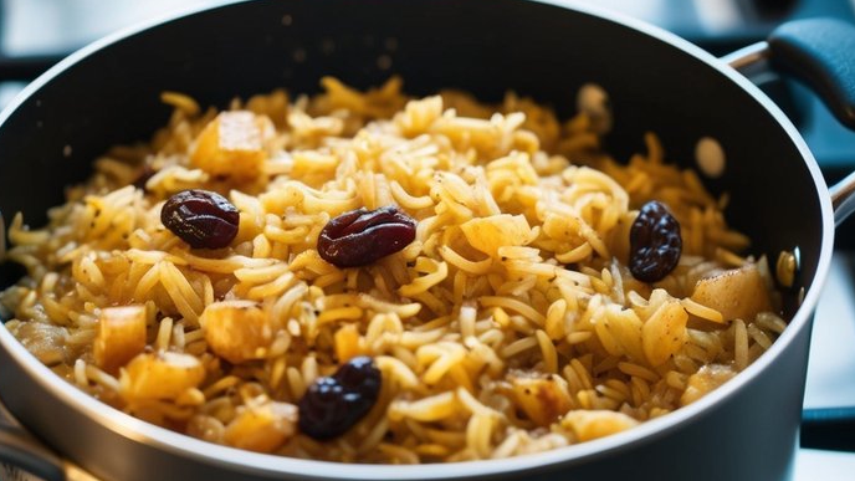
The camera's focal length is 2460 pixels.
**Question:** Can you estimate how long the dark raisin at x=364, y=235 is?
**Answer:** around 27 mm

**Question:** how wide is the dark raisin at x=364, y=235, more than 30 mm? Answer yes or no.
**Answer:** no

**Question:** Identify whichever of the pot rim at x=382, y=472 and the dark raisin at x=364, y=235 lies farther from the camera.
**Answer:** the dark raisin

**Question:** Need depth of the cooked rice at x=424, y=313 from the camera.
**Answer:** around 649 mm

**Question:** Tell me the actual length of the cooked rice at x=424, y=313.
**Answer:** around 202 mm

